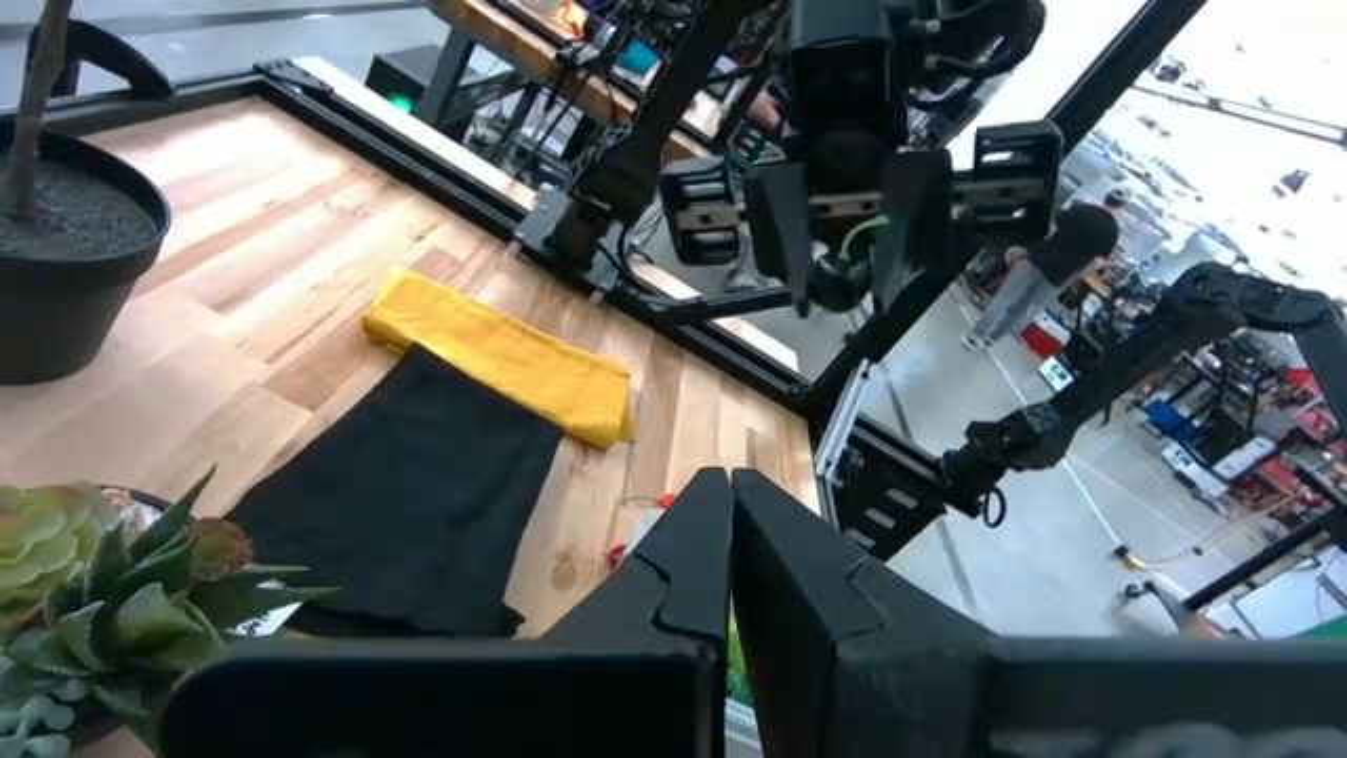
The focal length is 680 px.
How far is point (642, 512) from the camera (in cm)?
56.6
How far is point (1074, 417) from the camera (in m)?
0.835
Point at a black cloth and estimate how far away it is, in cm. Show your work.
Pixel: (394, 508)
Edge pixels: (279, 470), (525, 526)
Span in the image = √((525 − 279)² + (526 − 470)²) = 252 px
True span ≈ 15.3 cm
Distance from the camera = focal length × true span / span in the image = 680 × 15.3 / 252 = 41.3 cm
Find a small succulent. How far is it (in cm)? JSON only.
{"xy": [57, 516], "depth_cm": 25.2}
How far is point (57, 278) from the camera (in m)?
0.318
